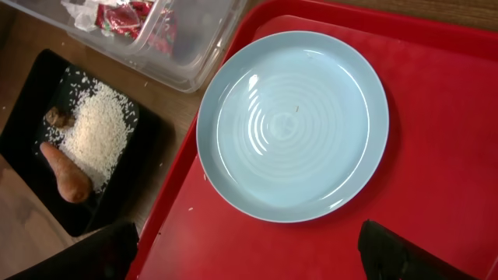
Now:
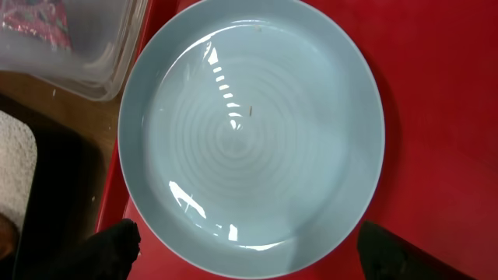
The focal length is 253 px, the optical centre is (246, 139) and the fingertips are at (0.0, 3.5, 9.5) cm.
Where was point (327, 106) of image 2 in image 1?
[351, 112]
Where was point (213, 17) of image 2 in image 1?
[281, 45]
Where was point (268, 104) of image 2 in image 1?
[309, 106]
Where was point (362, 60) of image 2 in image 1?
[380, 84]
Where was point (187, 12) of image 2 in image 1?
[263, 40]
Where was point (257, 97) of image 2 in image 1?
[302, 100]
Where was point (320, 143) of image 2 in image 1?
[343, 136]
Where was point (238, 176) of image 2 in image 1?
[281, 153]
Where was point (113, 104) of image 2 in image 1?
[191, 96]
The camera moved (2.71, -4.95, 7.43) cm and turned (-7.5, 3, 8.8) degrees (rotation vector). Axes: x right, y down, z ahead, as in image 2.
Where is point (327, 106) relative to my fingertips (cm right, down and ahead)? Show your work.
Same point in image 1: (351, 112)
Lens distortion: small
Corrected for the turn = (351, 112) rotated by (7.5, -3, -8.8) degrees = (330, 64)
Disparity in y = 64 - 106 = -42 px
Pixels from centre = 64 - 139 = -75 px
Depth = (focal length × move down - pixels from centre × move ahead) / disparity = (253 × (-4.95) - (-75) × 7.43) / (-42) = (-1252.35 - (-557.25)) / (-42) = -695.1 / (-42) = 16.6 cm
Right of the camera = (x - centre x) × depth / focal length = (327 - 246) × 16.6 / 253 = 5.3 cm
Down from the camera = (y - centre y) × depth / focal length = (106 - 139) × 16.6 / 253 = -2.2 cm
Offset = (right, down, depth) - fingertips = (5.3, -2.2, 16.6) - (0.0, 3.5, 9.5) = (5.3, -5.7, 7.1) cm
If I closed now, would that point be between the fingertips? no
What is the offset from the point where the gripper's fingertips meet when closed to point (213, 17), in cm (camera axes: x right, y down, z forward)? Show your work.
Same point in image 1: (281, 45)
Lens distortion: small
Corrected for the turn = (281, 45) rotated by (7.5, -3, -8.8) degrees = (251, 2)
Disparity in x = 251 - 213 = 38 px
Pixels from centre = 251 - 246 = 5 px
Depth = (focal length × move right - pixels from centre × move ahead) / disparity = (253 × 2.71 - 5 × 7.43) / 38 = (685.63 - 37.15) / 38 = 648.48 / 38 = 17.1 cm
Right of the camera = (x - centre x) × depth / focal length = (213 - 246) × 17.1 / 253 = -2.2 cm
Down from the camera = (y - centre y) × depth / focal length = (17 - 139) × 17.1 / 253 = -8.2 cm
Offset = (right, down, depth) - fingertips = (-2.2, -8.2, 17.1) - (0.0, 3.5, 9.5) = (-2.2, -11.7, 7.6) cm
If I closed now, would that point be between the fingertips? no
